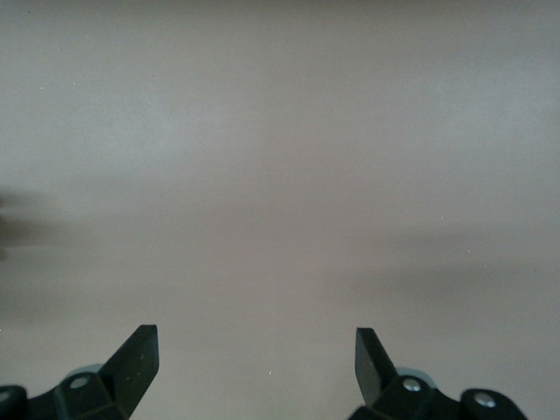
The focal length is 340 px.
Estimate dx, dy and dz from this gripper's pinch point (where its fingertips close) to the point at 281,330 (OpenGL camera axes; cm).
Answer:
(0.9, -16.0, -46.1)

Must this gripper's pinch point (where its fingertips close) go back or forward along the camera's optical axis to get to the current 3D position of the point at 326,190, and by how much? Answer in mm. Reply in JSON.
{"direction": "forward", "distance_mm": 425}

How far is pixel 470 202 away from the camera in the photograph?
0.586 m

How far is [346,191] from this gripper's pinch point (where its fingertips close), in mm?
452

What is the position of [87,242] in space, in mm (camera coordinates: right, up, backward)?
(-352, -57, -610)

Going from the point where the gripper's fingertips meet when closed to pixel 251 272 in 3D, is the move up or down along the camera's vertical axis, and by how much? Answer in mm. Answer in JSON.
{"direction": "down", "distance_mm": 50}

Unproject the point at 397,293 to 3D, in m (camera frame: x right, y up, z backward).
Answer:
(0.209, -0.149, -0.610)

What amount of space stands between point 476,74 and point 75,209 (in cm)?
73.0

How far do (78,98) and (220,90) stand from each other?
0.246 meters

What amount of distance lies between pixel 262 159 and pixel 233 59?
6.77 inches

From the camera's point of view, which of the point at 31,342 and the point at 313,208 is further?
the point at 31,342

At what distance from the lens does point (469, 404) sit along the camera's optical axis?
94mm

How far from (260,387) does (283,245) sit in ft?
0.919

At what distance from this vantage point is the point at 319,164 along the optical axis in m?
0.583

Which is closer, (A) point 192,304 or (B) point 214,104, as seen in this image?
(B) point 214,104

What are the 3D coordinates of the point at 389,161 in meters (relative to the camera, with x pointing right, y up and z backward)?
(0.184, 0.086, -0.580)

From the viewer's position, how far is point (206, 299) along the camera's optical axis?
62.0 centimetres

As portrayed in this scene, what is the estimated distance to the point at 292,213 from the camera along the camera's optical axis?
23.42 inches

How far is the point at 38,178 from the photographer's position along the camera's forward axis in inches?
23.47

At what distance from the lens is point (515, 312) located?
2.001 ft

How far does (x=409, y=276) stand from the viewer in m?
0.606

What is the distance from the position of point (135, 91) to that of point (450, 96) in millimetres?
532

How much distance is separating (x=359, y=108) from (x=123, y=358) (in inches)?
21.08

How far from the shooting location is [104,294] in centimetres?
62.2

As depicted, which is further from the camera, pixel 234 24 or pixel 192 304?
pixel 192 304
